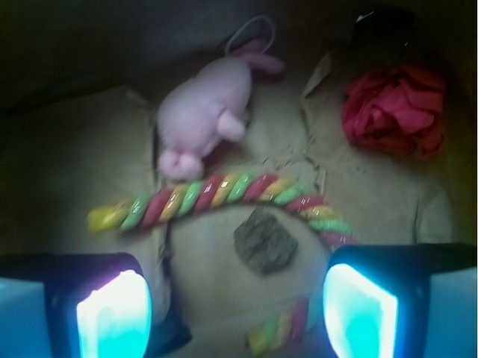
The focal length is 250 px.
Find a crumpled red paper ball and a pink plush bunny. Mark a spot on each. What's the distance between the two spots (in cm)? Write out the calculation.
Crumpled red paper ball: pixel (394, 110), depth ≈ 11.6 cm
Pink plush bunny: pixel (205, 115), depth ≈ 12.8 cm
Gap in the image plane ≈ 9.4 cm
Depth gap = 12.8 - 11.6 = 1.2 cm
Straight-line distance = sqrt(gap in the image plane^2 + depth gap^2) = sqrt(9.4^2 + 1.2^2) = 9.5 cm
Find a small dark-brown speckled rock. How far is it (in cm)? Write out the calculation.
Position in the image: (264, 239)
Edges: (245, 264), (283, 226)
Apparent size = sqrt((283 - 245)^2 + (264 - 226)^2) = 54 px
Actual size ≈ 3.0 cm
Depth = focal length * actual size / apparent size = 250 * 3.0 / 54 = 13.9 cm
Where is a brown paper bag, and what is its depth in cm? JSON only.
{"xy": [89, 149], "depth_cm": 15.5}
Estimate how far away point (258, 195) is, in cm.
14.7
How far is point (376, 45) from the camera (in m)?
0.16
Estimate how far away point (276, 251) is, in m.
0.14
